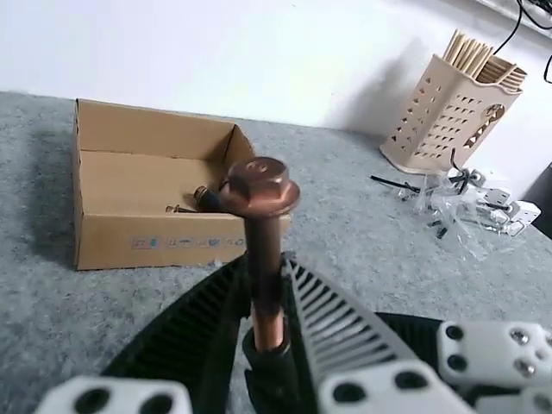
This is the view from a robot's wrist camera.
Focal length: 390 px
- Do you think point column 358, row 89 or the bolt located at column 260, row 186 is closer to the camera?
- the bolt located at column 260, row 186
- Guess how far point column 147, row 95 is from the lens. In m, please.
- about 0.456 m
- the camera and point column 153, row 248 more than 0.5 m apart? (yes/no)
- no
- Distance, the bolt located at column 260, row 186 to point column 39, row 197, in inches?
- about 10.6 in
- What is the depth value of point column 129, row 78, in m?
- about 0.434 m
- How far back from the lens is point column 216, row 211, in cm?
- about 33.7 cm
